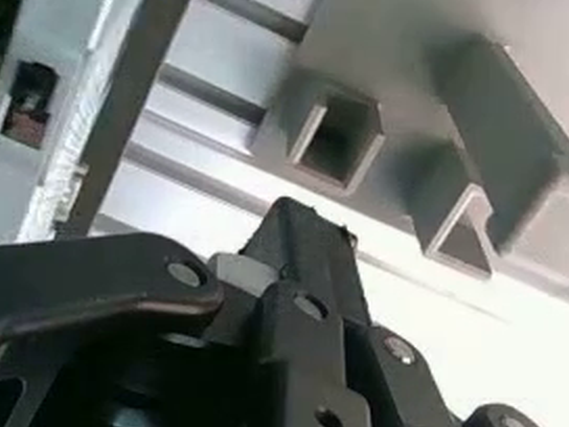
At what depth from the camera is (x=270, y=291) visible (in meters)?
0.126

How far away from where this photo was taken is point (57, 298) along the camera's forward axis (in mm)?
96

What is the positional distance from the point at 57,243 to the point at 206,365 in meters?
0.026

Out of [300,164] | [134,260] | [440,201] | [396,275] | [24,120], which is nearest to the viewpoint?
[134,260]

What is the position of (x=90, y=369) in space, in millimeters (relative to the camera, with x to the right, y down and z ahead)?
(-26, 21, 107)

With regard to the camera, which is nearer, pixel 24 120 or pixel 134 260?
pixel 134 260

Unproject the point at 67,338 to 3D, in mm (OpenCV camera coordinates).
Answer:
(-26, 15, 97)

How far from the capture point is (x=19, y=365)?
0.303 ft

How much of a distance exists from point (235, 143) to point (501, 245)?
166 mm

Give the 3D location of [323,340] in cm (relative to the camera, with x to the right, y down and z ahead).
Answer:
(0.5, 1.8, 11.7)

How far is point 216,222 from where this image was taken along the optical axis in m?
0.389

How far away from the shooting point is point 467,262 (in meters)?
0.351

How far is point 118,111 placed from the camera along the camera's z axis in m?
0.343

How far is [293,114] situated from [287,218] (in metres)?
0.196

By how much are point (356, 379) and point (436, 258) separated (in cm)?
23.0

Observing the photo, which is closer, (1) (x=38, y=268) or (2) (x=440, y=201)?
(1) (x=38, y=268)

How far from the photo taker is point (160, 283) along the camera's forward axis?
0.110m

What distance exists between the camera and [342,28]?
344mm

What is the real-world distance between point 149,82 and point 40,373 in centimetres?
25.5

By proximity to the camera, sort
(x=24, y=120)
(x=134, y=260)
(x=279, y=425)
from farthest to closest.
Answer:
(x=24, y=120) > (x=134, y=260) > (x=279, y=425)

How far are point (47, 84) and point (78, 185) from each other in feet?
0.555

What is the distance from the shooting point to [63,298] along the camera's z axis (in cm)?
9.7

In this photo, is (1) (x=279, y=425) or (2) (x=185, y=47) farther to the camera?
(2) (x=185, y=47)
